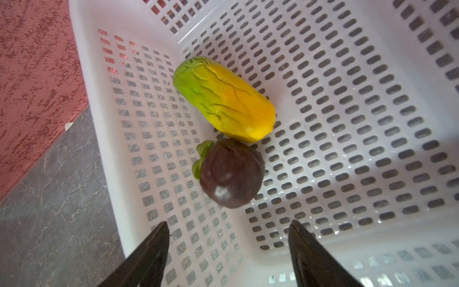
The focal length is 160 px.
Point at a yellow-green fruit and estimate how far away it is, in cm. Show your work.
Location: (239, 112)
Opposite edges: (181, 63), (266, 134)
Span in the image = sqrt((266 - 181)**2 + (134 - 63)**2) = 111 px
True span ~ 10.7 cm
Distance = focal length * true span / span in the image = 160 * 10.7 / 111 = 15.4 cm
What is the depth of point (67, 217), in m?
0.34
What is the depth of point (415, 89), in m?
0.13
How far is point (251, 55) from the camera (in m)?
0.18
